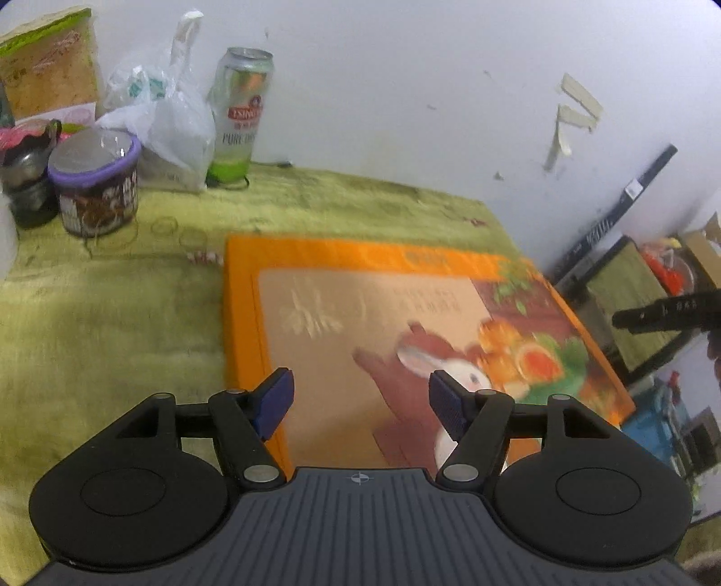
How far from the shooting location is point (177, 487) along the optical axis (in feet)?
0.169

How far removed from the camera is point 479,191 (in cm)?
61.1

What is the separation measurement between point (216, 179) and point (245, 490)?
1.285ft

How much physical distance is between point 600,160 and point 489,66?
1.471ft

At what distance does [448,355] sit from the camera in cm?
26.2

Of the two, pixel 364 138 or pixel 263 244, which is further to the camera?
pixel 364 138

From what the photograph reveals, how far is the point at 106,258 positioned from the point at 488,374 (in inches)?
14.24

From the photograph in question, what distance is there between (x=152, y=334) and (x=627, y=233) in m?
1.234

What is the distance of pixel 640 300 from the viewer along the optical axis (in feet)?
2.143

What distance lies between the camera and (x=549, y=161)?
0.588 metres

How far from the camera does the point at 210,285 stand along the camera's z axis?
285mm

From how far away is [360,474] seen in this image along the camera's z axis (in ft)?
0.203

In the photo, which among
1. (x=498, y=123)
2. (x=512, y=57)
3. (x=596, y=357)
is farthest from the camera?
(x=498, y=123)

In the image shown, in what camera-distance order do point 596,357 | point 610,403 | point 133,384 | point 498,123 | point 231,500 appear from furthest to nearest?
point 498,123, point 596,357, point 610,403, point 133,384, point 231,500

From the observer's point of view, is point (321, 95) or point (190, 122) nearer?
point (190, 122)

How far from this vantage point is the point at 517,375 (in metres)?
0.278

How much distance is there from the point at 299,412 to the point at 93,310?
0.200m

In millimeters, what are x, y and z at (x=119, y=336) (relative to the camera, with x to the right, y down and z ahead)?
(-192, 30, 219)

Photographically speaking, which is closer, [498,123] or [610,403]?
[610,403]

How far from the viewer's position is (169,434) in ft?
0.229

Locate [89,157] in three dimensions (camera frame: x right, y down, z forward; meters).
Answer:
(-0.248, -0.129, 0.215)

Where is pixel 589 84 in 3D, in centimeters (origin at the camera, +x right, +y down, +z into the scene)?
(43.5, -40.7, 44.0)

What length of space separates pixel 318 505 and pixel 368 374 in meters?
0.171
